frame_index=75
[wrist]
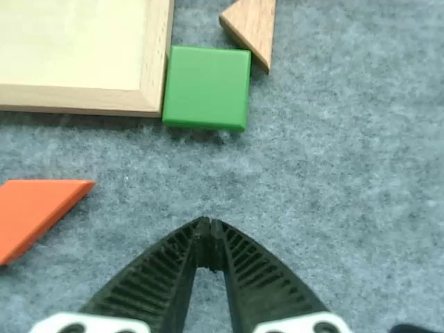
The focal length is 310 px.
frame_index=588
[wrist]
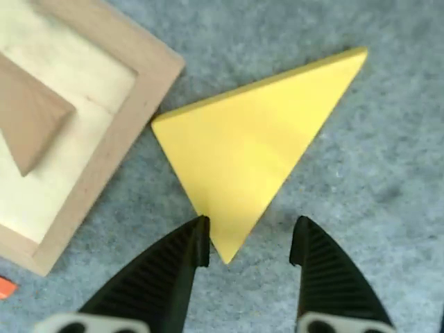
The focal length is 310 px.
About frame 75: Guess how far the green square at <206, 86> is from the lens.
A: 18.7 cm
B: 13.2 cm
B
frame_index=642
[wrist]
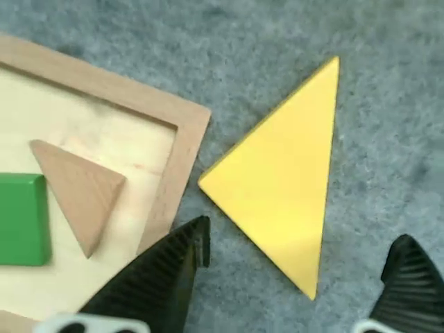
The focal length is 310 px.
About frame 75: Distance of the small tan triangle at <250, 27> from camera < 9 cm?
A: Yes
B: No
B
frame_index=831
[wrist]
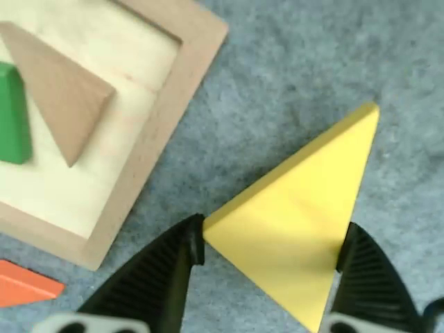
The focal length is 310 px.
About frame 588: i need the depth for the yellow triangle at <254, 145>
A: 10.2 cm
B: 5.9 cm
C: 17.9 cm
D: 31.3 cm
A
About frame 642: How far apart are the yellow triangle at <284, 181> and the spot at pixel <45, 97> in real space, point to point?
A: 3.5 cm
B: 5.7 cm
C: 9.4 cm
C
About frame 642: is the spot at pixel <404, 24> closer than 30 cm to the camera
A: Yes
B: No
A
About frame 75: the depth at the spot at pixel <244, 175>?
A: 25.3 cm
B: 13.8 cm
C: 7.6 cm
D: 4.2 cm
B
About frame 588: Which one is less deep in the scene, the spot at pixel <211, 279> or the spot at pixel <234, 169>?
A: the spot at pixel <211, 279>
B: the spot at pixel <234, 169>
B
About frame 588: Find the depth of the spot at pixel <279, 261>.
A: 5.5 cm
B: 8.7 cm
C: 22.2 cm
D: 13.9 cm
D
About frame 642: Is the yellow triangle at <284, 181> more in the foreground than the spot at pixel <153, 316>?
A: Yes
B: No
B
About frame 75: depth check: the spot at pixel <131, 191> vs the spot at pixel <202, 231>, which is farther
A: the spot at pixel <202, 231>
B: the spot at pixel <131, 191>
B
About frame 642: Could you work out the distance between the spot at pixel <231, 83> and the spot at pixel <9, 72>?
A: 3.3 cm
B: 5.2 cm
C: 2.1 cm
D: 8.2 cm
D
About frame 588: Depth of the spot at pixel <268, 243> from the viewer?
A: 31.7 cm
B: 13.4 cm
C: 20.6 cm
B
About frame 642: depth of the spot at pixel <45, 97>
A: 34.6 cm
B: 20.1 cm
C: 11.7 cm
C
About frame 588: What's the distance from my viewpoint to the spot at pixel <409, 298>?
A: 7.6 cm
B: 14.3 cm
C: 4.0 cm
B
